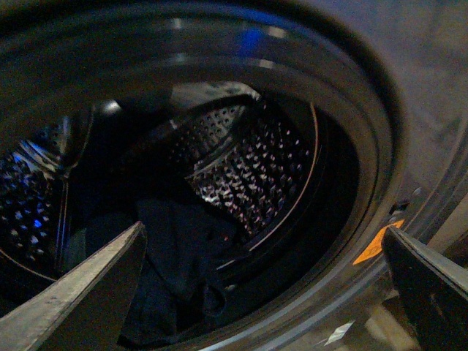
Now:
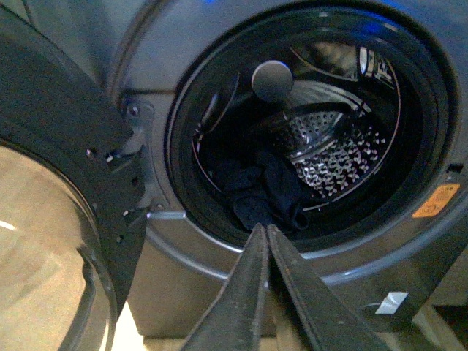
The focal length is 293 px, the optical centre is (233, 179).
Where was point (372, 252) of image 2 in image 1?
[311, 307]
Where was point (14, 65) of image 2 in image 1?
out of view
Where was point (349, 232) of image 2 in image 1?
[281, 295]
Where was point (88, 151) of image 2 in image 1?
out of view
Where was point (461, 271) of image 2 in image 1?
hidden
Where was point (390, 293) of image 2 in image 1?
[337, 328]
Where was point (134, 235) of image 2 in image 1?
out of view
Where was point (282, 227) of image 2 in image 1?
[199, 313]
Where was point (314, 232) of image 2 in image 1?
[239, 305]
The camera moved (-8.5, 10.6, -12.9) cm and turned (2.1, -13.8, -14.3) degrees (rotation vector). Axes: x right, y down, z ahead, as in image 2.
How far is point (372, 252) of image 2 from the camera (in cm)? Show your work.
Same point in image 1: (311, 307)
Lens distortion: small
Corrected for the turn = (311, 307) rotated by (-2.1, 13.8, 14.3) degrees = (354, 358)
Parallax in y = 358 - 252 = 106 px
Pixels from centre = 358 - 179 = 179 px
Depth = (focal length * move down - pixels from centre * move ahead) / parallax = (293 * 10.6 - 179 * (-12.9)) / 106 = (3105.8 - (-2309.1)) / 106 = 5414.9 / 106 = 51.1 cm
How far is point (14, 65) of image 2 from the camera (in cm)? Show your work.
Same point in image 1: out of view, so can't triangulate
Depth ~ 20.6 cm
